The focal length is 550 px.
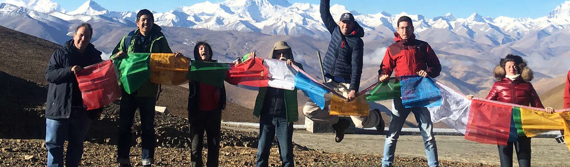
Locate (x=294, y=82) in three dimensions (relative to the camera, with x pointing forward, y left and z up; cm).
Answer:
(682, -12, 2)

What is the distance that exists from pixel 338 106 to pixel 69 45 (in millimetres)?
3289

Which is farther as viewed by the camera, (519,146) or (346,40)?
(346,40)

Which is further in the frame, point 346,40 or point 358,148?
point 358,148

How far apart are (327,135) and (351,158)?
11492 millimetres

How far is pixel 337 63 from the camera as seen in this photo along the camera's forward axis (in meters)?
6.83

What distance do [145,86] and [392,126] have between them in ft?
9.93

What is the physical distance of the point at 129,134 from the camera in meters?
6.48

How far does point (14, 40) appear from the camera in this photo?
172 feet

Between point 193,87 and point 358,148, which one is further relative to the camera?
point 358,148

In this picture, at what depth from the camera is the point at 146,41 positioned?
6696 mm

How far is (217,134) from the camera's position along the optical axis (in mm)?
6537

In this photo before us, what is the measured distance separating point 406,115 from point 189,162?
360 cm

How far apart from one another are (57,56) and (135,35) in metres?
0.89

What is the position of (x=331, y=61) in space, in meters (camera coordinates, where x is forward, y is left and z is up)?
(6.90, -0.59, 0.27)

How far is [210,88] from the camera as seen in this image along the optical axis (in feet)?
21.1

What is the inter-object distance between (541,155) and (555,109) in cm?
1401

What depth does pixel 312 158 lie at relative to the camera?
32.5 feet

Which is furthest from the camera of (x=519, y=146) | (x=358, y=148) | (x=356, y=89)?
(x=358, y=148)

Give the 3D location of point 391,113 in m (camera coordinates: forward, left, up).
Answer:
(7.06, -1.39, -0.39)

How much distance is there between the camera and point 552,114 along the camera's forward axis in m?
5.94

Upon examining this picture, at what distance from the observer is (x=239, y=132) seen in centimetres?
1856

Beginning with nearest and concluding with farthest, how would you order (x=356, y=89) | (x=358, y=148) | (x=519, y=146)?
(x=519, y=146), (x=356, y=89), (x=358, y=148)
